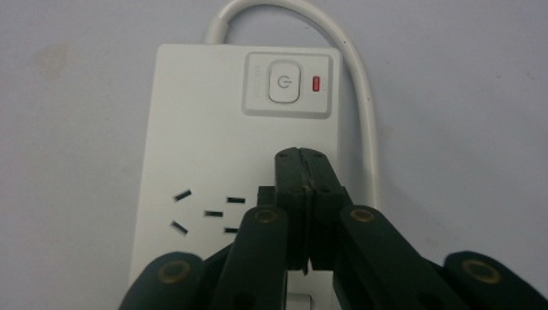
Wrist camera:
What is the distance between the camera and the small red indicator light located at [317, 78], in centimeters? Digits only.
12.1
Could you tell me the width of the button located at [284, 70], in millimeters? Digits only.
13
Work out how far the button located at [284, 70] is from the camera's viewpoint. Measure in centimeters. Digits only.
12.2
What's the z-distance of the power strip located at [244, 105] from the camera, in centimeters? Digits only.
12.2
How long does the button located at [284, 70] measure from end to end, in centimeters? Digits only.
1.8
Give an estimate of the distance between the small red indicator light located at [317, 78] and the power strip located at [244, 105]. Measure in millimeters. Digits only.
33
